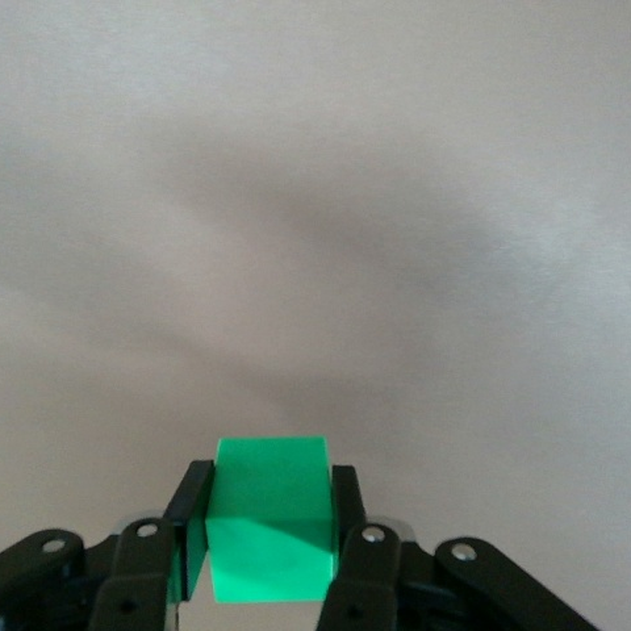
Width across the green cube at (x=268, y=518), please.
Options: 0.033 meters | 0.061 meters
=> 0.033 meters
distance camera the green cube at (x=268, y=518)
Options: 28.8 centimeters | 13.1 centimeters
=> 13.1 centimeters
